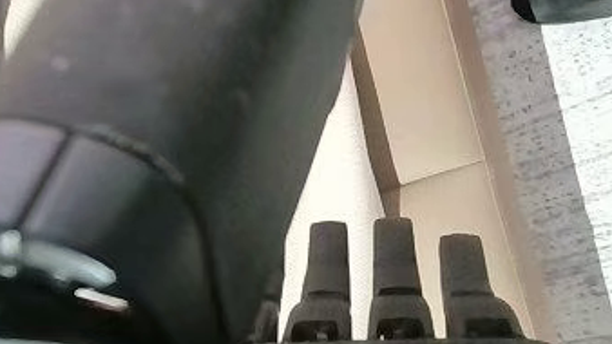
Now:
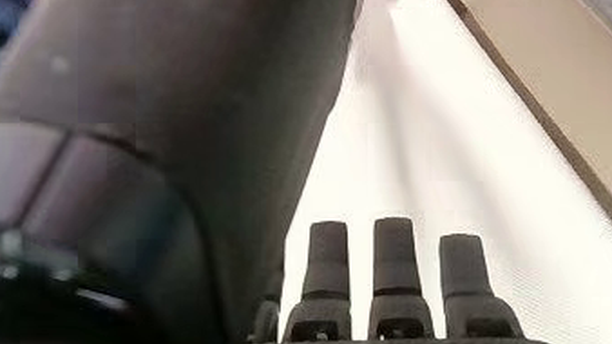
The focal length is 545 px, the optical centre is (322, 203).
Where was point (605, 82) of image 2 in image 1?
[417, 19]
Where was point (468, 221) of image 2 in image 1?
hidden
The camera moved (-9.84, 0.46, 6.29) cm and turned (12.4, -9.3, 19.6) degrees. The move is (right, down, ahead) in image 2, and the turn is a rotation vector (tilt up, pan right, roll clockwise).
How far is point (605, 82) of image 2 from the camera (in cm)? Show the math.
Match in image 1: (417, 19)
Lens distortion: small
Corrected for the turn = (417, 19) rotated by (-12.4, 9.3, -19.6) degrees = (455, 102)
Shift in x = 455 - 605 = -150 px
Pixels from centre = 455 - 322 = 133 px
Depth = (focal length · move right - pixels from centre · move ahead) / shift = (545 · (-9.84) - 133 · 6.29) / (-150) = (-5362.8 - 836.57) / (-150) = -6199.37 / (-150) = 41.3 cm
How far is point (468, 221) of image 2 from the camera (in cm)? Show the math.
Match in image 1: hidden, so can't triangulate
Estimated depth ≈ 31.1 cm
